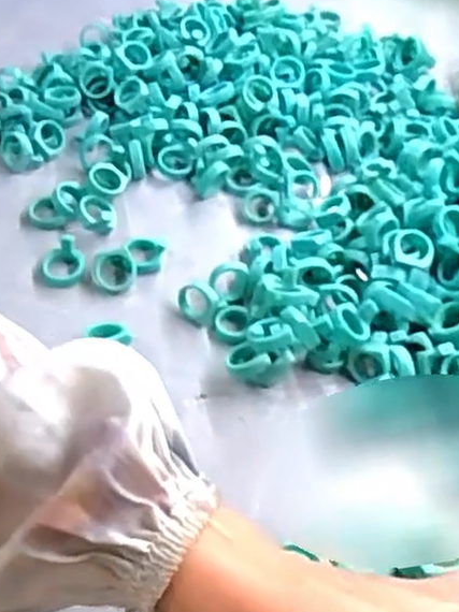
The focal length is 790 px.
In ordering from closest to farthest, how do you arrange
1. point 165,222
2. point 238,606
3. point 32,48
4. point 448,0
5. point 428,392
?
point 238,606 → point 428,392 → point 165,222 → point 32,48 → point 448,0

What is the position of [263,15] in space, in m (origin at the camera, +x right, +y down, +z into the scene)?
(0.031, -0.262, 0.699)

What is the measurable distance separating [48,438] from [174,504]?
0.05 meters

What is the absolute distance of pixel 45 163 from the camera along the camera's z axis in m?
0.60

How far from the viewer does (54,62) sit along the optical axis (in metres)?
0.64

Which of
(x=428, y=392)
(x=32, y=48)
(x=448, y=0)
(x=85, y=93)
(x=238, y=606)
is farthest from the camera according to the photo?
(x=448, y=0)

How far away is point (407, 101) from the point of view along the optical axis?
2.116 ft

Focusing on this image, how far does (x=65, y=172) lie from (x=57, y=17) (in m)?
0.25

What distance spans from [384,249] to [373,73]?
0.712ft

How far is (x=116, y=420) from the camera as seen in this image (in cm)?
27.5

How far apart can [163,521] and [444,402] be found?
0.787 feet

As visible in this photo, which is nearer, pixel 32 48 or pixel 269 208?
pixel 269 208

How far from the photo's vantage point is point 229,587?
270mm

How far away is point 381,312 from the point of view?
1.593 ft

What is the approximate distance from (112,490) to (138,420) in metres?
0.03

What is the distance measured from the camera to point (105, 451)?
0.27m

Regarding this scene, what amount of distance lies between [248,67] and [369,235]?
0.647 feet

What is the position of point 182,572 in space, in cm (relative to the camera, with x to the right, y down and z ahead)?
(-1.6, 8.8, 26.9)

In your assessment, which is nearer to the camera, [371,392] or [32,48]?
[371,392]

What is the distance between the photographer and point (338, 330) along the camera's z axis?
467 millimetres

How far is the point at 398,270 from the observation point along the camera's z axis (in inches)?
19.56

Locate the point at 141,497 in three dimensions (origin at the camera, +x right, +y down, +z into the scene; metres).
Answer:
(-0.030, 0.064, 0.269)

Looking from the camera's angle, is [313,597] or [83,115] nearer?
[313,597]
